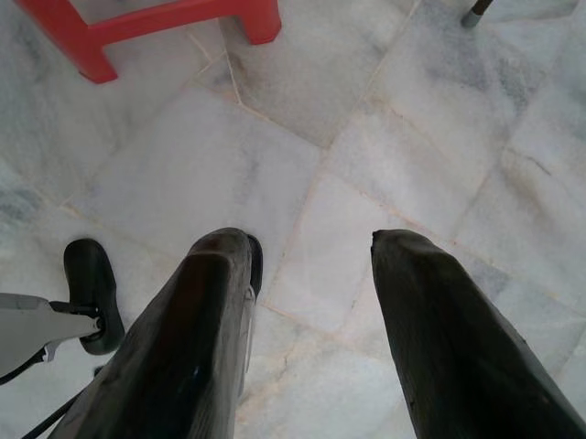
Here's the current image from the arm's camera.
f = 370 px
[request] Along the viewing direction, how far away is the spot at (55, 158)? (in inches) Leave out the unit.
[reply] 24.2
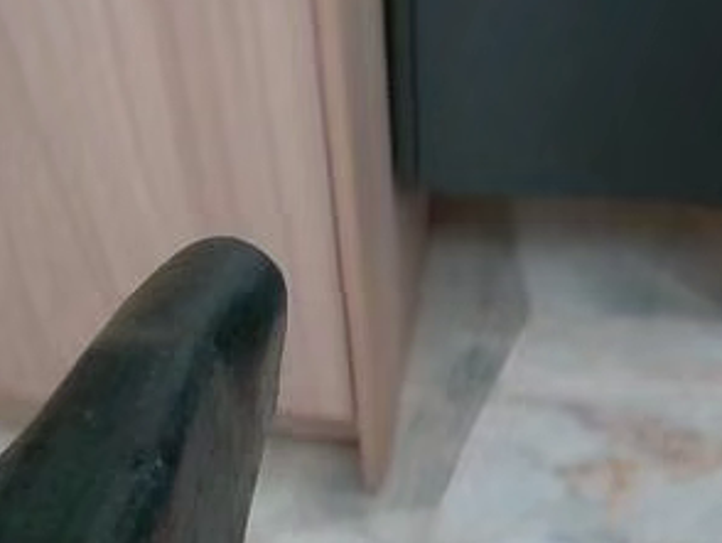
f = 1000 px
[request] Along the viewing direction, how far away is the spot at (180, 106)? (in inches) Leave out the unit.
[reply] 27.5
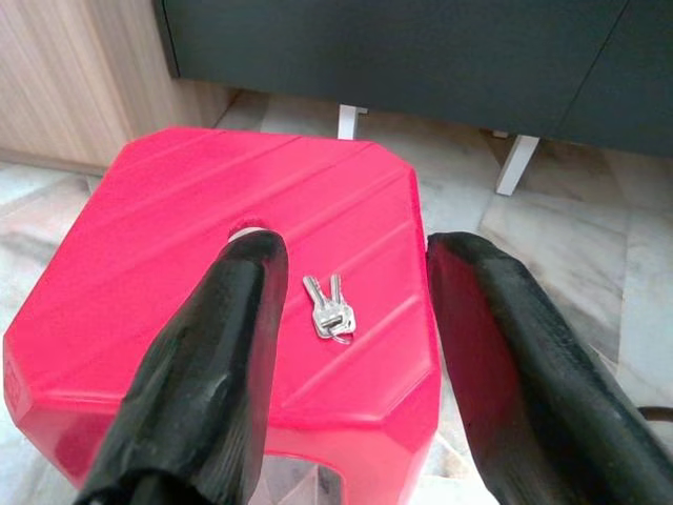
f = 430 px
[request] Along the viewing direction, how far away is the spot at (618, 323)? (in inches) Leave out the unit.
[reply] 32.2
